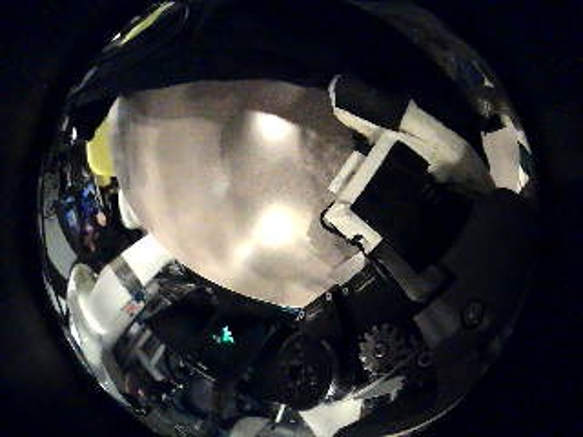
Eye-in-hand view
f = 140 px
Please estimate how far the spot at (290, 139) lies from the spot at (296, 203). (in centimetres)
Just about 3.9 cm.

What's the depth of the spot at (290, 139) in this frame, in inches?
I'd say 2.9 in.

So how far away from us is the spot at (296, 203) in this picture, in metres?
0.089 m.

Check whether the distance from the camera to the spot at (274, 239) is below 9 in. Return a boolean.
True

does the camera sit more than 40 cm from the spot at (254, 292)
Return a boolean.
False

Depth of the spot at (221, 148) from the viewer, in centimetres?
Roughly 8.6 cm from the viewpoint.

